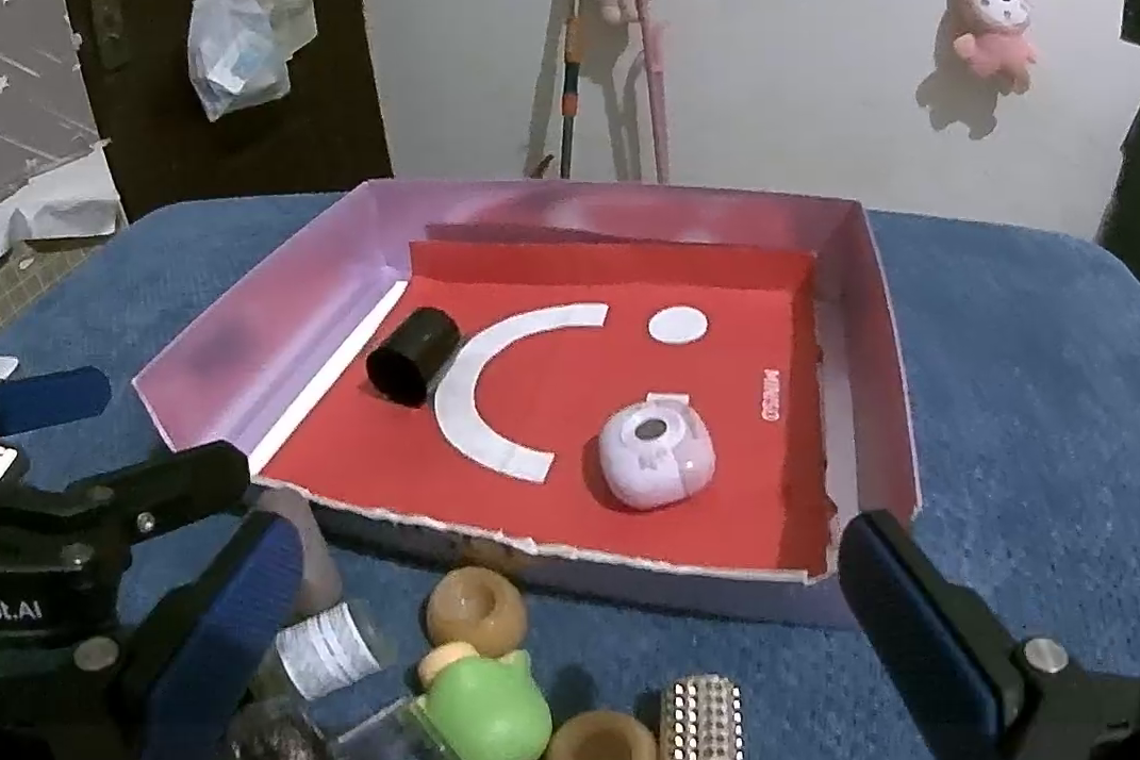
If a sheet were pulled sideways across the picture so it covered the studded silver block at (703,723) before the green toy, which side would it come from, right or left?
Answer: right
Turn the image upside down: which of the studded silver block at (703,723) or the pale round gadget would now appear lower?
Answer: the pale round gadget
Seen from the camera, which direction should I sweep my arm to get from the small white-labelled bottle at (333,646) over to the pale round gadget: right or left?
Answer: right
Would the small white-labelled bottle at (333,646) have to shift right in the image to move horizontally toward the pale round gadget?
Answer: yes
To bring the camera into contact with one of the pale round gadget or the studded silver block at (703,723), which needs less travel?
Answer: the studded silver block
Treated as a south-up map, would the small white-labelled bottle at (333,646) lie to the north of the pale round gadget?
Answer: yes
